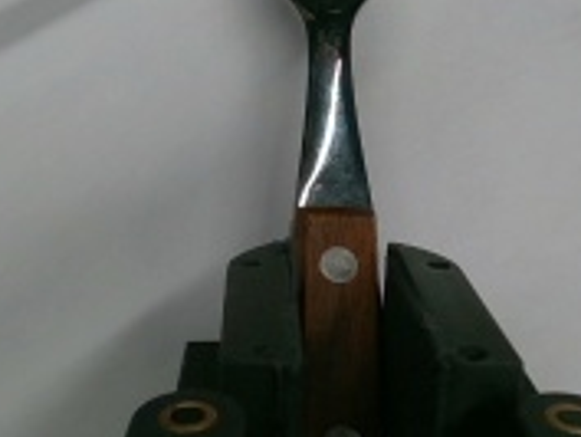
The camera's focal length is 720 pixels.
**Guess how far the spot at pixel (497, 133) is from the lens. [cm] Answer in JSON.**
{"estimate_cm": 14.4}

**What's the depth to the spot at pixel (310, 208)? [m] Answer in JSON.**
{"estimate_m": 0.098}

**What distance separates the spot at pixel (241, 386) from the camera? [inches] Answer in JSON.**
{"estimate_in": 2.9}

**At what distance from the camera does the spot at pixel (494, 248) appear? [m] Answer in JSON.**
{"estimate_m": 0.133}

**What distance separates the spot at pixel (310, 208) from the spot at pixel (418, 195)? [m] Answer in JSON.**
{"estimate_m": 0.044}

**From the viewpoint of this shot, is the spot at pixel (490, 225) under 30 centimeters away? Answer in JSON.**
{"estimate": true}

